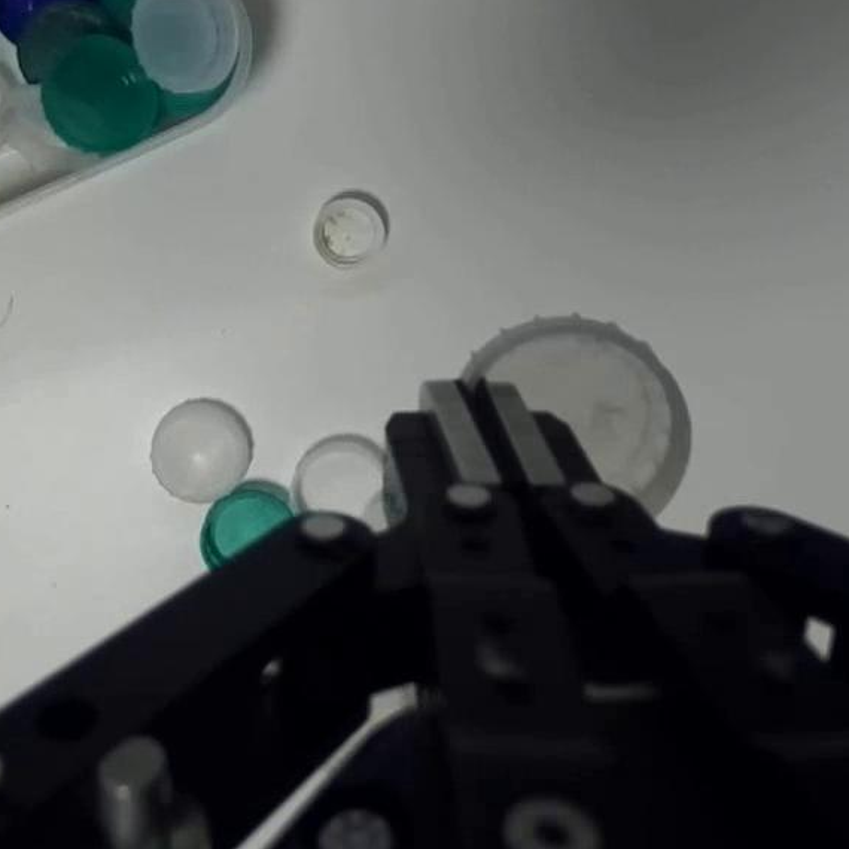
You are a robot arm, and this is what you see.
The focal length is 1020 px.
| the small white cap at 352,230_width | 2.9 centimeters |
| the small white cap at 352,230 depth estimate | 39.7 centimeters |
